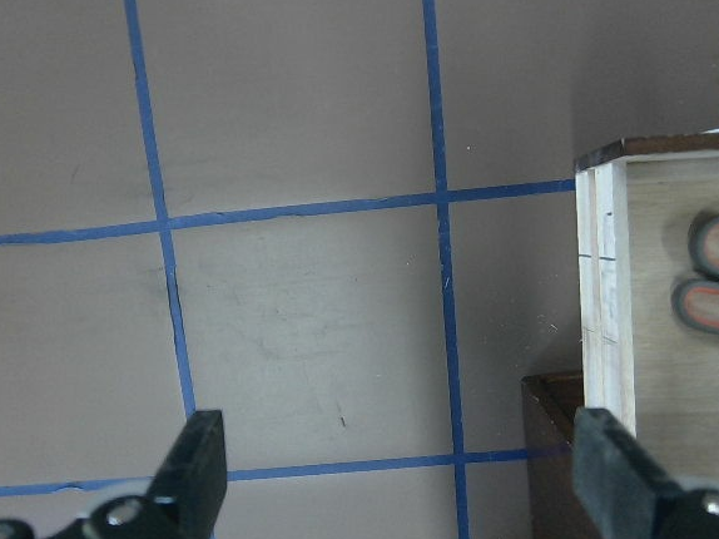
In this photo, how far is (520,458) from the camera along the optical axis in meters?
0.527

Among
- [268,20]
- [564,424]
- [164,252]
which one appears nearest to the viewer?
[564,424]

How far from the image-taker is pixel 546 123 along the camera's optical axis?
1.578ft

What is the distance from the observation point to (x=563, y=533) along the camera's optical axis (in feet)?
1.417

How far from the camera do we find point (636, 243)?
38.3 cm

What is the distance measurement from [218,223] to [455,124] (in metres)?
0.215

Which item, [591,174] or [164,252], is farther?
[164,252]

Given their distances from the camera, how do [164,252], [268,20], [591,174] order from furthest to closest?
[164,252] → [268,20] → [591,174]

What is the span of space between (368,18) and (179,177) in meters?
0.203

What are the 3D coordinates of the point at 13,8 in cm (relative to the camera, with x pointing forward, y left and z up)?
(47.5, 28.2, 21.3)

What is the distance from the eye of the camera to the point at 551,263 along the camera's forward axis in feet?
1.637

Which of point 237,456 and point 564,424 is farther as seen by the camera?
point 237,456

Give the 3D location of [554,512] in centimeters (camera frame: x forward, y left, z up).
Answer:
(44.9, -15.0, -18.7)

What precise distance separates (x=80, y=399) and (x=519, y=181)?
1.418 ft

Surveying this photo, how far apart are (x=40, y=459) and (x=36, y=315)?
13.8 centimetres

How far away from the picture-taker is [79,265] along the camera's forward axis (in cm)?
50.8

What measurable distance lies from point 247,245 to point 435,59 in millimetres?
218

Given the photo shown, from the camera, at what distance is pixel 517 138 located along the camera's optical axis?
0.483 metres

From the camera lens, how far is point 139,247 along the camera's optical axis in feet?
1.654

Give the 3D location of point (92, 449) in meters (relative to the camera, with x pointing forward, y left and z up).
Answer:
(0.535, 0.246, -0.166)

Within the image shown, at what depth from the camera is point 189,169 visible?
49.3 cm

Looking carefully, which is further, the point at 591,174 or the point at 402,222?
the point at 402,222

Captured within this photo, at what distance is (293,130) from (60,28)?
20.7 centimetres
